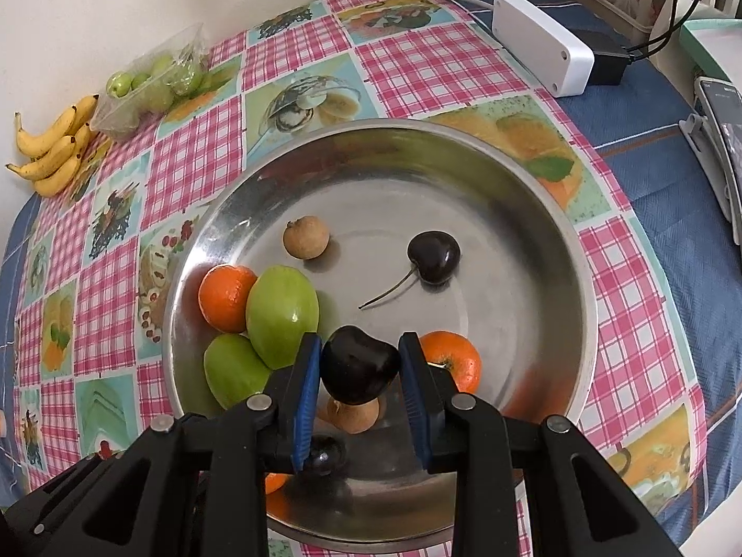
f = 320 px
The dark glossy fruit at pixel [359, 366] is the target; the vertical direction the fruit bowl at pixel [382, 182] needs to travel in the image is down.
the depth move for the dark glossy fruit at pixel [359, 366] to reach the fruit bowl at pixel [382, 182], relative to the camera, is farther
